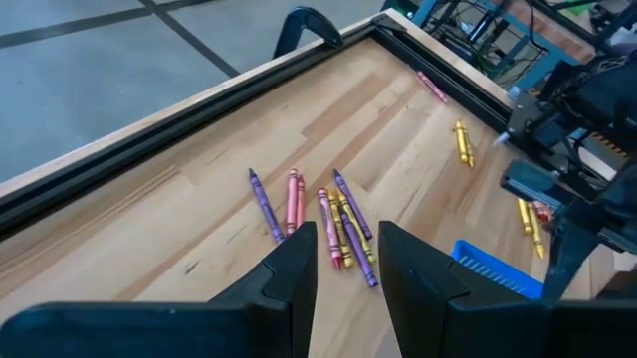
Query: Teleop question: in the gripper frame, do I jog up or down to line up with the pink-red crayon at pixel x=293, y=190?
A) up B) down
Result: B
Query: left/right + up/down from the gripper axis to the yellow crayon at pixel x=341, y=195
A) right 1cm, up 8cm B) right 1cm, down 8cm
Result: B
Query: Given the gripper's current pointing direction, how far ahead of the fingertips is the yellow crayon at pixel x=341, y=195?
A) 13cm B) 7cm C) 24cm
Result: C
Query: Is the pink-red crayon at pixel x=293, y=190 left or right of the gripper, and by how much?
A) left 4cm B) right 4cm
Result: A
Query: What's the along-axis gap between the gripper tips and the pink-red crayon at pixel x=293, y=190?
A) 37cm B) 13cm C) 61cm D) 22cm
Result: D
